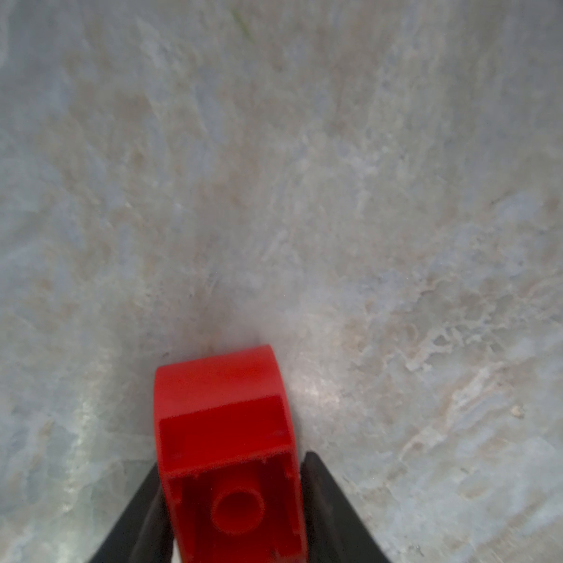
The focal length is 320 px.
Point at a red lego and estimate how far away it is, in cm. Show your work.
Location: (225, 440)
Endpoints: (159, 469), (296, 452)
Apparent span = sqrt((296 - 159)^2 + (469 - 452)^2) = 138 px
Real span: about 3.1 cm
Depth = focal length * real span / apparent span = 320 * 3.1 / 138 = 7.2 cm
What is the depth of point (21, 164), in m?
0.075
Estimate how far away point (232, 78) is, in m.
0.077
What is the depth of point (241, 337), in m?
0.091
